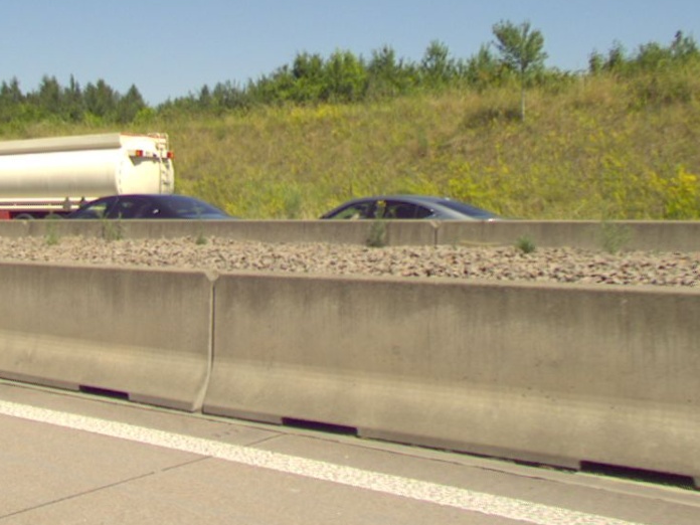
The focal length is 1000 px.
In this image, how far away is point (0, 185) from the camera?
94.8ft

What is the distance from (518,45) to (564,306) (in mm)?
29673

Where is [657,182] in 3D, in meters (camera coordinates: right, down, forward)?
(8.63, -2.30, 30.64)

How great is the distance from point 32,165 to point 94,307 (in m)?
21.5

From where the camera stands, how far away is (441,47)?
67121 mm

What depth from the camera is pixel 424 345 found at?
658 cm

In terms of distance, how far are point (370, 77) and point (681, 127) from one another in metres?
15.3

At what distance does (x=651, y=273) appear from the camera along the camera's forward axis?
24.8 feet

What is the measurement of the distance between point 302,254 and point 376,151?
28.8m

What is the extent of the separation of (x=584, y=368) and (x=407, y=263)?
2.70m

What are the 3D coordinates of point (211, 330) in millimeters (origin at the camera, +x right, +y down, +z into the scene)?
(-1026, 490, 7401)

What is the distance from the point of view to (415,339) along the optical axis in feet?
21.8

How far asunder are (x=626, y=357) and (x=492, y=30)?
99.8 feet

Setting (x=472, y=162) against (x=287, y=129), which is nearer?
(x=472, y=162)

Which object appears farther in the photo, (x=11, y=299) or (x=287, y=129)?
(x=287, y=129)

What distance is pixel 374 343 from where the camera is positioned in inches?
266

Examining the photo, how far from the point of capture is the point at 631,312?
5.97m

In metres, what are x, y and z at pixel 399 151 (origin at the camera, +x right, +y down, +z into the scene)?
(1.71, -3.94, 37.07)

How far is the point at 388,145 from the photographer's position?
37.6 metres

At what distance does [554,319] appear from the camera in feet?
20.3

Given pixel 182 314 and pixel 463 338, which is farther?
pixel 182 314

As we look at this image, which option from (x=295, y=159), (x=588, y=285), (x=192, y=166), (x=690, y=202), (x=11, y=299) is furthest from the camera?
(x=295, y=159)

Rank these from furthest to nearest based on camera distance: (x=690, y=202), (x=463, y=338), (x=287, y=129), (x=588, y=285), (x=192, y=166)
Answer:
(x=287, y=129)
(x=690, y=202)
(x=192, y=166)
(x=588, y=285)
(x=463, y=338)
